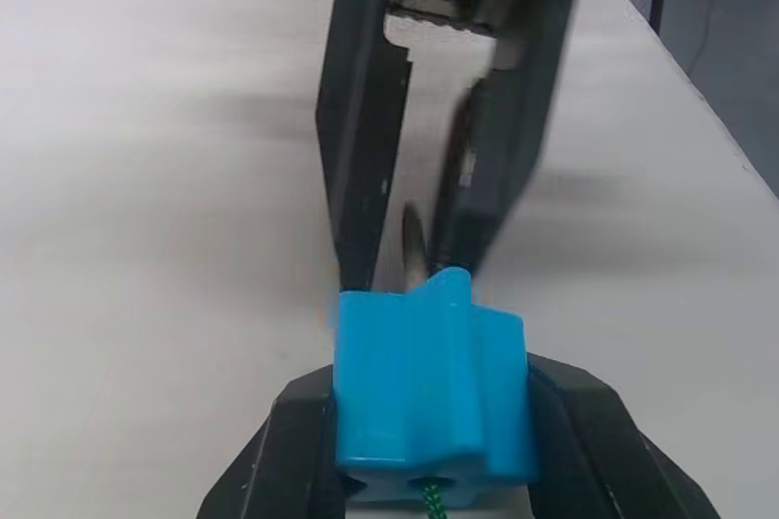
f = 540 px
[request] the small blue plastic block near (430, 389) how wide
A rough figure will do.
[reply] Roughly 3 centimetres.
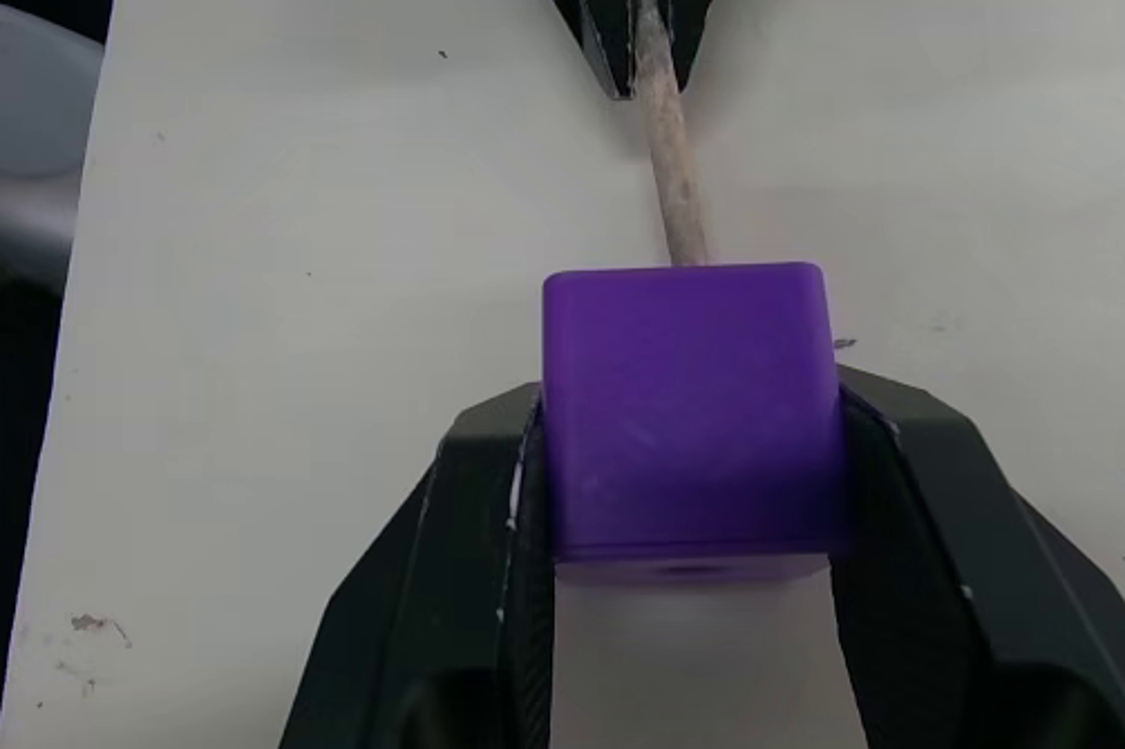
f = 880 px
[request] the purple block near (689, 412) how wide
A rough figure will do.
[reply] Roughly 3 centimetres.
